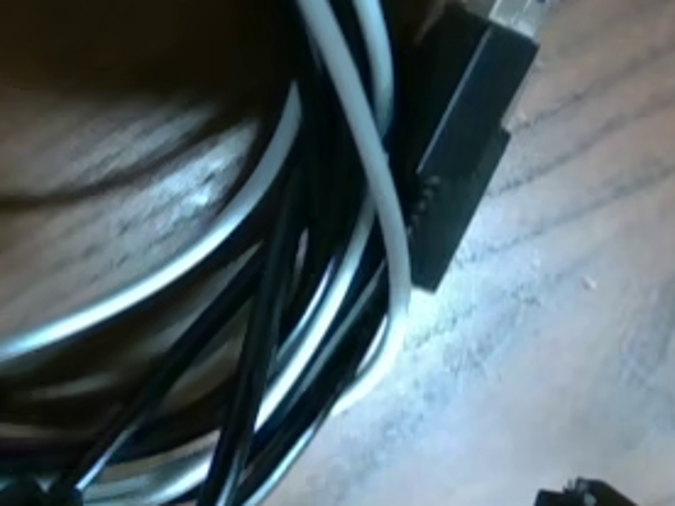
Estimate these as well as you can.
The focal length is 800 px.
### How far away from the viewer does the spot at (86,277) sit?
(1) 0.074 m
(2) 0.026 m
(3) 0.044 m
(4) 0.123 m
(4)

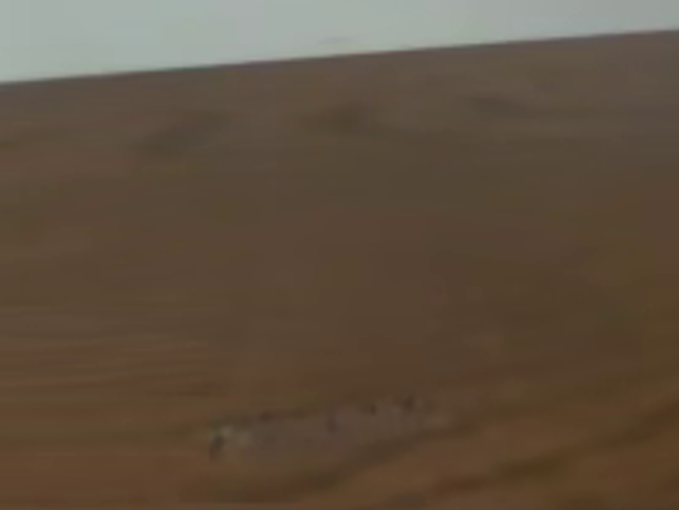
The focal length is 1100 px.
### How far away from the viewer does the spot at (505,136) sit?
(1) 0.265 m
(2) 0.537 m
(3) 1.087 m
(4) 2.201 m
(2)

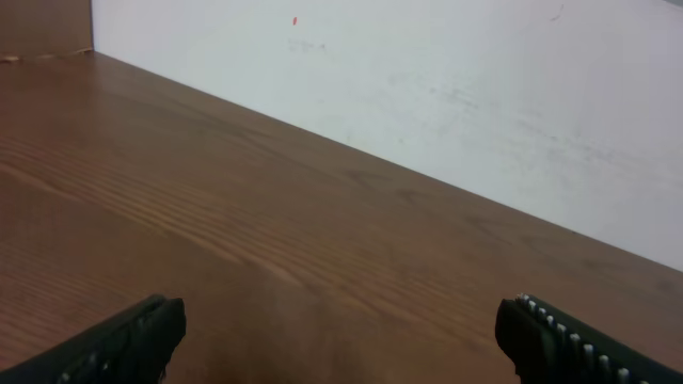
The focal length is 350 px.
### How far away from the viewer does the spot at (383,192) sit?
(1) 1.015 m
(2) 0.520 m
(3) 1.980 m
(2)

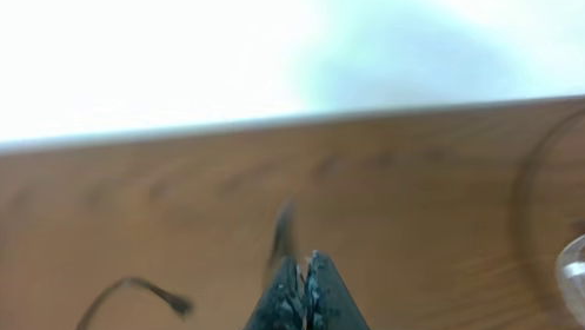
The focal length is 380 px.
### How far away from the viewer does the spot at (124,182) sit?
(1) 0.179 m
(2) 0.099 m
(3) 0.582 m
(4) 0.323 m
(3)

